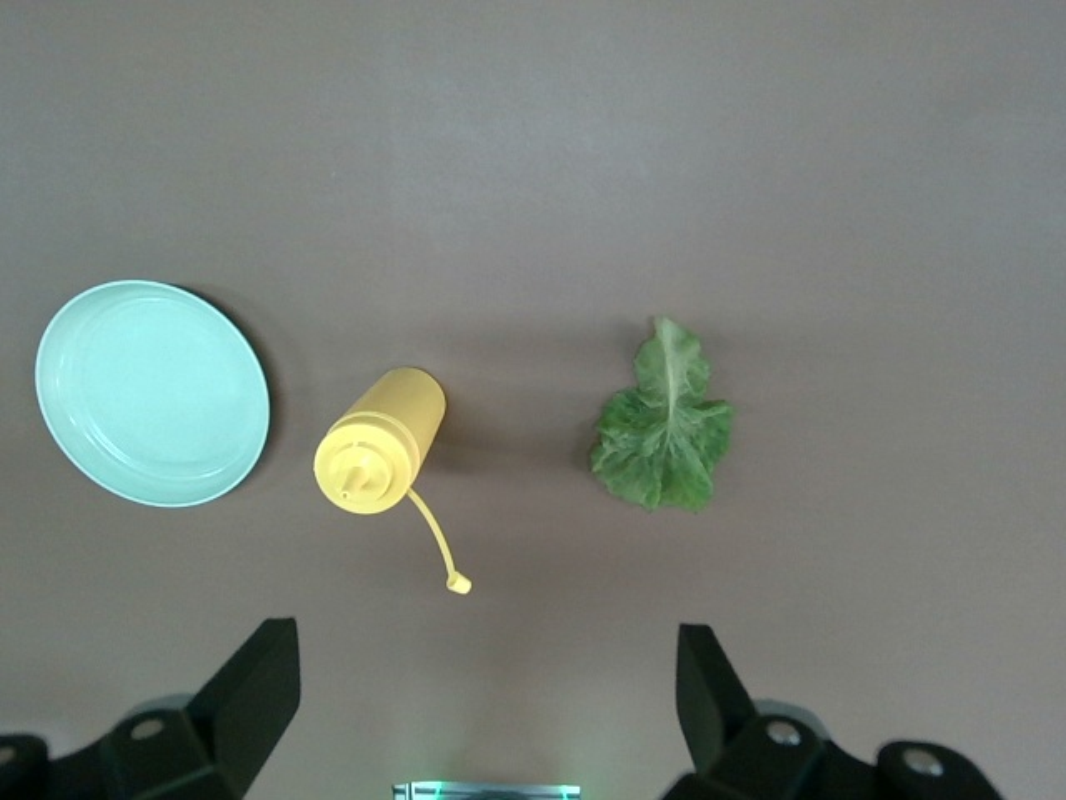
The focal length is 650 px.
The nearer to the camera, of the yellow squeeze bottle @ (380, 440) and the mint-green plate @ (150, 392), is the yellow squeeze bottle.
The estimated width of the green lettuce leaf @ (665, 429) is 0.11 m.
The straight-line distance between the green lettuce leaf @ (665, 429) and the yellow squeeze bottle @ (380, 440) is 0.25 m.
